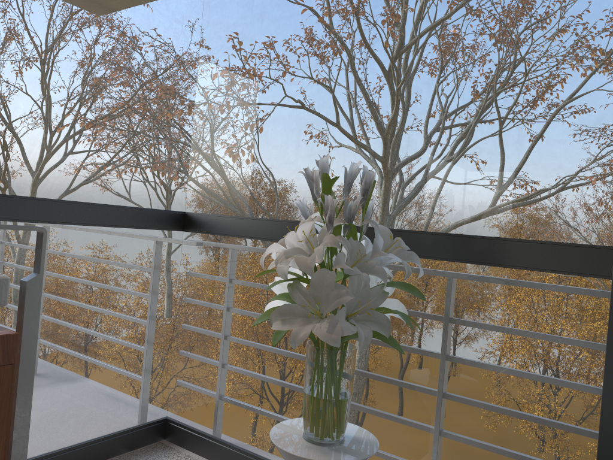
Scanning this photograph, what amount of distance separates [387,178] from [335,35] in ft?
12.3

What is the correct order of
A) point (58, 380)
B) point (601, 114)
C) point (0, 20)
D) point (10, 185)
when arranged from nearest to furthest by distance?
point (601, 114), point (0, 20), point (58, 380), point (10, 185)

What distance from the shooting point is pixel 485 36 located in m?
3.80

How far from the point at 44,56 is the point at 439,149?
1919cm

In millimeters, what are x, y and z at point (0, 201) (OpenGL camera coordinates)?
(-1058, 80, -1839)

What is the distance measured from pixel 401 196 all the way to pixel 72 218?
14.5 meters

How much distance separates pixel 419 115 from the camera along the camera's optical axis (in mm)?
3949

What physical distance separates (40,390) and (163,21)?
15.2 ft

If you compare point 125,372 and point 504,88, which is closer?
point 125,372

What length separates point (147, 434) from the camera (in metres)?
2.43

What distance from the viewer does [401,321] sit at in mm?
50640

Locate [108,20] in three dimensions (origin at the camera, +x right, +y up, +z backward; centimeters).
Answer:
(-458, 474, -1229)

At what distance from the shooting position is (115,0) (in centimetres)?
759

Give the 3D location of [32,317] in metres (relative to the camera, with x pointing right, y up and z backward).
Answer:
(-0.85, -0.29, -1.65)

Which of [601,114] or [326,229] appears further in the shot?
[601,114]

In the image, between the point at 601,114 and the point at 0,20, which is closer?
the point at 601,114

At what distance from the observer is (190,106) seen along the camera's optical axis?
39.9 feet

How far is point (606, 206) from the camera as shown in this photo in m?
14.4

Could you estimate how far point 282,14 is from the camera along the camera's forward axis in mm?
4765

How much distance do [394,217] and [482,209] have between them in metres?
10.9

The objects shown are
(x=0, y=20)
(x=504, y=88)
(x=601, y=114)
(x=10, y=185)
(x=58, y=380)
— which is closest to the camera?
(x=601, y=114)

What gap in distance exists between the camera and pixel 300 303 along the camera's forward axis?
1.36m

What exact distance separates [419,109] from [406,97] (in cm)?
1217
